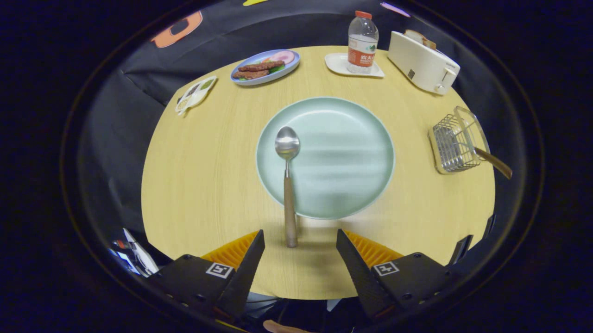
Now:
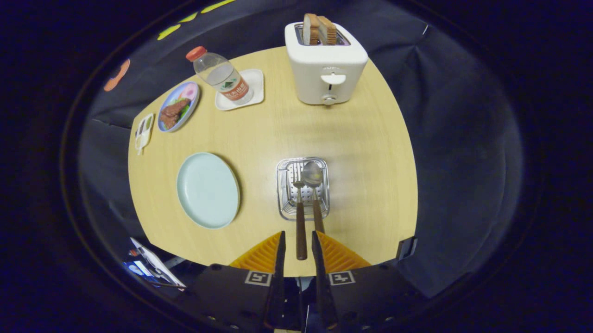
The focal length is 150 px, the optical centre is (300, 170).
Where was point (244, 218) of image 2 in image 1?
[385, 198]
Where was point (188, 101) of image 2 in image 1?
[282, 62]
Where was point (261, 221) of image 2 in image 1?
[407, 200]
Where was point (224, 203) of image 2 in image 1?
[356, 173]
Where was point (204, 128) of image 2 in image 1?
[315, 84]
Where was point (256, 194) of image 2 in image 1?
[402, 160]
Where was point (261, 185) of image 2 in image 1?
[406, 150]
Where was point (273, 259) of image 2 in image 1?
on the gripper
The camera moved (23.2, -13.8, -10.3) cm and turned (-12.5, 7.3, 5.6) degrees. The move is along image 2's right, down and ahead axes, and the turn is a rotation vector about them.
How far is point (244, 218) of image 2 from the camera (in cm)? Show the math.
In image 1: (385, 198)
Lens distortion: too large to triangulate
Depth: about 31.4 cm
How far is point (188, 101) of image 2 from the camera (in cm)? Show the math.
In image 1: (282, 62)
Lens distortion: too large to triangulate
Depth: about 30.8 cm
